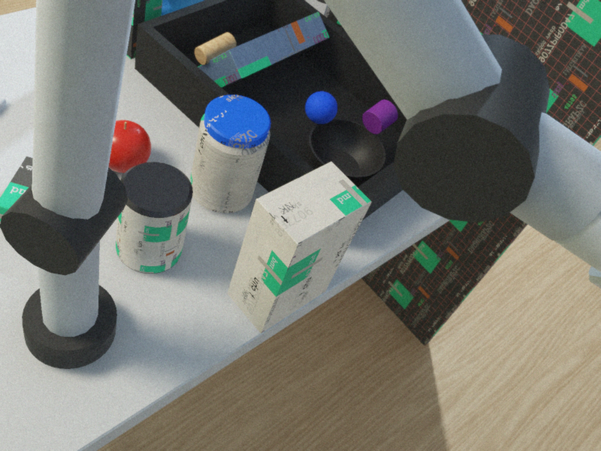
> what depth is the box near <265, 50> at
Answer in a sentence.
The estimated depth of the box near <265, 50> from the camera is 89.8 centimeters.
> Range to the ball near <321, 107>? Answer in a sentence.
From the viewpoint of this photo, the ball near <321, 107> is 86.1 centimeters away.
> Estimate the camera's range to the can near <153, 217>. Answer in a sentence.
The can near <153, 217> lies at roughly 65.6 centimeters from the camera.
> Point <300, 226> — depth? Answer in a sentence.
Point <300, 226> appears at a camera distance of 61.1 centimeters.
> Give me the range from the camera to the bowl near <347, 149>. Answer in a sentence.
The depth of the bowl near <347, 149> is 92.6 centimeters.
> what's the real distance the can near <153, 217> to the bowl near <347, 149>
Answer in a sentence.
The distance of the can near <153, 217> from the bowl near <347, 149> is about 35.6 centimeters.
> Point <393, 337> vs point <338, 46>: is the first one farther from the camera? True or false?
true
